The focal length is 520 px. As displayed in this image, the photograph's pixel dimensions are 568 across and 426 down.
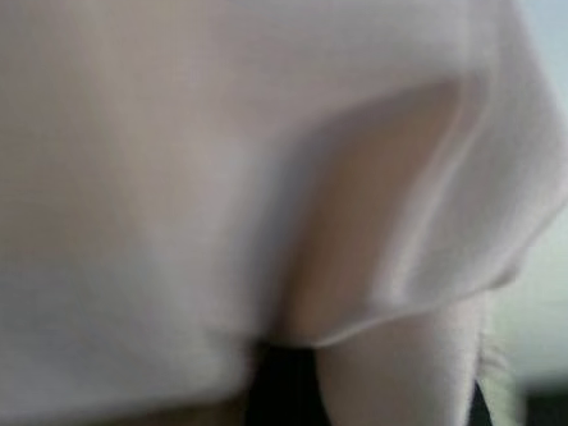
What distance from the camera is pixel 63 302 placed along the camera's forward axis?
7.5 cm

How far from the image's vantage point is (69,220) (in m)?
0.075

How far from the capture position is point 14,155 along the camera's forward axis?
2.98 inches

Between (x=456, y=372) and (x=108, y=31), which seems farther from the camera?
(x=108, y=31)

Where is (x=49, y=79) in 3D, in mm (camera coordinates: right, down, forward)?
(-33, -19, 77)

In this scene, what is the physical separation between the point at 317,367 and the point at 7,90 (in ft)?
0.190

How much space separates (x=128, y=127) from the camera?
80mm

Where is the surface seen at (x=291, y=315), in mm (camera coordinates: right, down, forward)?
(1, 13, 68)

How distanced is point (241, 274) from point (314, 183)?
0.016 m

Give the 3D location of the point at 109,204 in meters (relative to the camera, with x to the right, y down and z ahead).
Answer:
(-0.025, -0.001, 0.076)

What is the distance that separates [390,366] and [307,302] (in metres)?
0.013

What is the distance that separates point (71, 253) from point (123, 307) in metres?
0.010

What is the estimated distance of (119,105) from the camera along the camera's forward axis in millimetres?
80

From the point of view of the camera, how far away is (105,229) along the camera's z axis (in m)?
0.076

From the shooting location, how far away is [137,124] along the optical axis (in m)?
0.080

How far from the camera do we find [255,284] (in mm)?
71

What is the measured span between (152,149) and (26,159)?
17 millimetres

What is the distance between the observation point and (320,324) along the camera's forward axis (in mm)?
66
